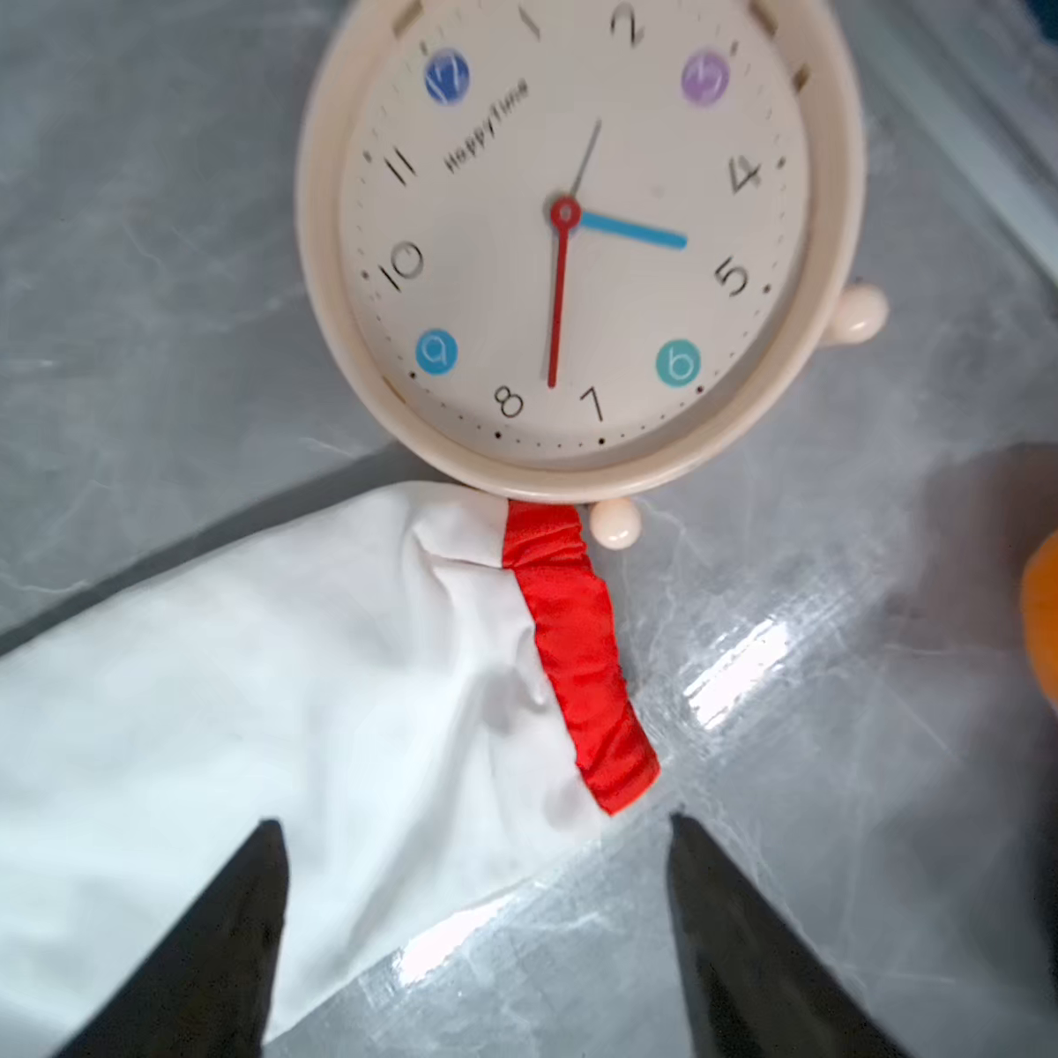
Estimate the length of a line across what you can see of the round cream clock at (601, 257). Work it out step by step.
Physical size ~ 12.2 cm
Endpoints: (301, 257), (853, 257)
Size in the image = 853 - 301 = 552 px
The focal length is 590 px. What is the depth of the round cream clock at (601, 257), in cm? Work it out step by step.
Depth = focal length * physical size / size in the image = 590 * 12.2 / 552 = 13.0 cm
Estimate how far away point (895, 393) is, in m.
0.161
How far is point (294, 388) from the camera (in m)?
0.181
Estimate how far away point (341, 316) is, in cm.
14.2
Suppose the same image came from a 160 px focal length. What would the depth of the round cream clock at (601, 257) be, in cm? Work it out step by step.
Depth = focal length * physical size / size in the image = 160 * 12.2 / 552 = 3.5 cm
